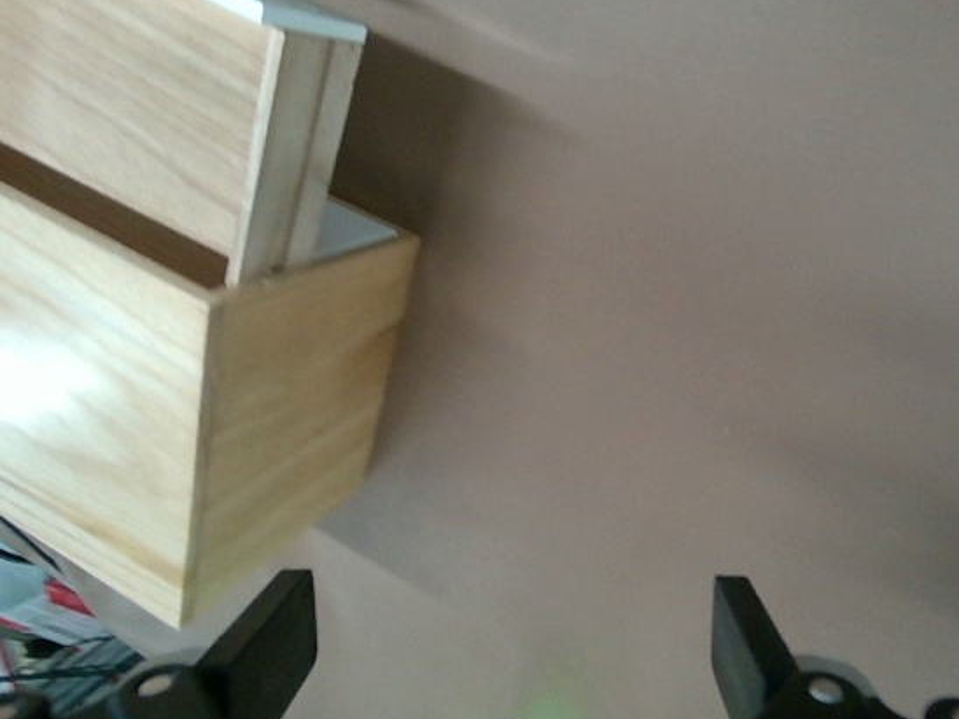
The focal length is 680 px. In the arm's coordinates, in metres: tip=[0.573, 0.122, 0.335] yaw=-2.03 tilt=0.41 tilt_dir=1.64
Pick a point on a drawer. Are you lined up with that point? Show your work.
Drawer: at (140, 77)
Spot straight below the gripper: (717, 285)
Gap right in the picture ≈ -0.325 m
Gap up in the picture ≈ 0.133 m
Picture right, in the arm's axes = (cos(yaw), sin(yaw)) = (cos(-2.03), sin(-2.03)) = (-0.443, -0.896)
Picture up, in the arm's axes = (-sin(yaw), cos(yaw)) = (0.896, -0.443)
Move = gap right × picture right + gap up × picture up = -0.325 × (-0.443, -0.896) + 0.133 × (0.896, -0.443) = (0.263, 0.232) m
Goal = tip + move = (0.573, 0.122) + (0.263, 0.232) = (0.836, 0.354) m
Distance to move = √(0.263² + 0.232²) = 0.351 m
Lined up (within 0.02 m)? 0.351 ≥ 0.02, so no
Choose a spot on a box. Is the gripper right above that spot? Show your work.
Box: at (177, 427)
Spot straight below the gripper: (717, 285)
Gap right in the picture ≈ -0.277 m
Gap up in the picture ≈ -0.061 m
Picture right, in the arm's axes = (cos(yaw), sin(yaw)) = (cos(-2.03), sin(-2.03)) = (-0.443, -0.896)
Picture up, in the arm's axes = (-sin(yaw), cos(yaw)) = (0.896, -0.443)
Move = gap right × picture right + gap up × picture up = -0.277 × (-0.443, -0.896) + (-0.061) × (0.896, -0.443) = (0.068, 0.275) m
Goal = tip + move = (0.573, 0.122) + (0.068, 0.275) = (0.641, 0.397) m
Distance to move = √(0.068² + 0.275²) = 0.283 m
Lined up (within 0.02 m)? 0.283 ≥ 0.02, so no
